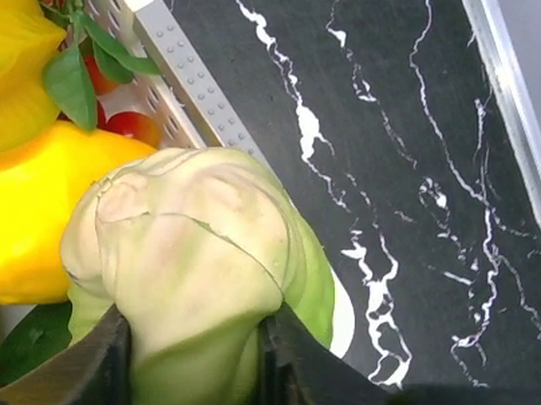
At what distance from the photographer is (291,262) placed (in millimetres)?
127

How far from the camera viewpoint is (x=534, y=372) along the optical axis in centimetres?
30.7

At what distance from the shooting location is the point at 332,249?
0.283 metres

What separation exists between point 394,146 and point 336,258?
0.226ft

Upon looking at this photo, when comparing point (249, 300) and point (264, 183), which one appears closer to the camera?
point (249, 300)

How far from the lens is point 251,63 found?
0.912ft

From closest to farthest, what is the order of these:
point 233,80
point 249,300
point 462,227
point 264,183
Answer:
point 249,300, point 264,183, point 233,80, point 462,227

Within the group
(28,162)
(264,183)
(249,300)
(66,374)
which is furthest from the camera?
(28,162)

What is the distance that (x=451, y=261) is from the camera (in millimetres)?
298

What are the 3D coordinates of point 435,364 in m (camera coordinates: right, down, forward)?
(0.092, 0.090, 0.293)

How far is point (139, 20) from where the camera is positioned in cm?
18.4

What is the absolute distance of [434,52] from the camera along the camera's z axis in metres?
0.303

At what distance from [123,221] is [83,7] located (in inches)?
5.21

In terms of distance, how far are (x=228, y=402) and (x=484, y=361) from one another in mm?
231

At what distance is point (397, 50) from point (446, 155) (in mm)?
64

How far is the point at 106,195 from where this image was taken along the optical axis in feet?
0.417

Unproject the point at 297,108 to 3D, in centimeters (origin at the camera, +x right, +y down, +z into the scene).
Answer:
(1.4, -4.8, 28.3)

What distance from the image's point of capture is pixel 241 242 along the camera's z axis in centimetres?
11.8

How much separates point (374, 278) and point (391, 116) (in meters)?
0.088

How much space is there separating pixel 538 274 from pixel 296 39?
0.629ft

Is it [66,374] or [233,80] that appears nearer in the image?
[66,374]

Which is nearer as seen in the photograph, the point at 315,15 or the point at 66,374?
the point at 66,374

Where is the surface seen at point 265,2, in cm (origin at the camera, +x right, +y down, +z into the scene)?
(-0.3, -10.3, 28.2)
